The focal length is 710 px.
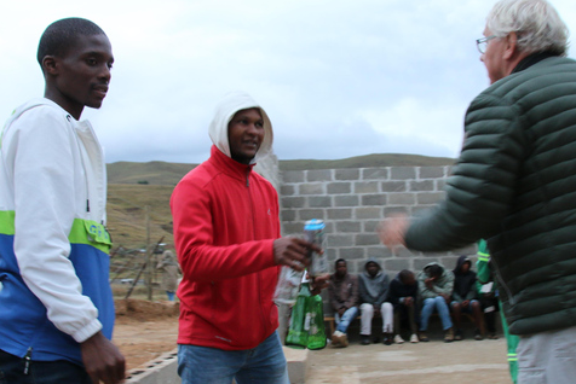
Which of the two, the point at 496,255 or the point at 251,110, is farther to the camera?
the point at 251,110

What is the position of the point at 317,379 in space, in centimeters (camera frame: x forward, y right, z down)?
(593, 25, 159)

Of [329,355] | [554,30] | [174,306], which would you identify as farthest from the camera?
[174,306]

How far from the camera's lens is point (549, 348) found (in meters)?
1.94

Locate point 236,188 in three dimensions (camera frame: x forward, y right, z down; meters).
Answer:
(2.80, -0.20, -0.01)

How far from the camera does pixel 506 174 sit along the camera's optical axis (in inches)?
77.8

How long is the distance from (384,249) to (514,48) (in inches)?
346

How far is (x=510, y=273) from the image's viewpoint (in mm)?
2077

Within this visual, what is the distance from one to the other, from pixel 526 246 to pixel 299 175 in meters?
9.14

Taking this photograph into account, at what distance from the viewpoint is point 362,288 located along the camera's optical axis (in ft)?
34.3

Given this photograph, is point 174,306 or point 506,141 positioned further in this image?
point 174,306

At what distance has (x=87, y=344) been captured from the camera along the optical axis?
5.98 feet

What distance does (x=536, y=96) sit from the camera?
2.01 meters

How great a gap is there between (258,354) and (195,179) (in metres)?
0.74

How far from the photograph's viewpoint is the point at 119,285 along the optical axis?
22837mm

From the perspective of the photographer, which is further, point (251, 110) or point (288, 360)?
point (288, 360)

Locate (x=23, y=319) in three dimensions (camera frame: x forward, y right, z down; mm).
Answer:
(1847, -694, 335)

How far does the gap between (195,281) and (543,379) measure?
1301 mm

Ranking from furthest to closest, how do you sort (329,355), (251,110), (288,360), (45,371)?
(329,355), (288,360), (251,110), (45,371)

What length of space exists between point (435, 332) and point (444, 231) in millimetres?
8985

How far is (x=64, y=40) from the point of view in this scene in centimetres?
213

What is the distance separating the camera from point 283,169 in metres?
11.6

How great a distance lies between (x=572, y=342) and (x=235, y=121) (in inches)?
58.7
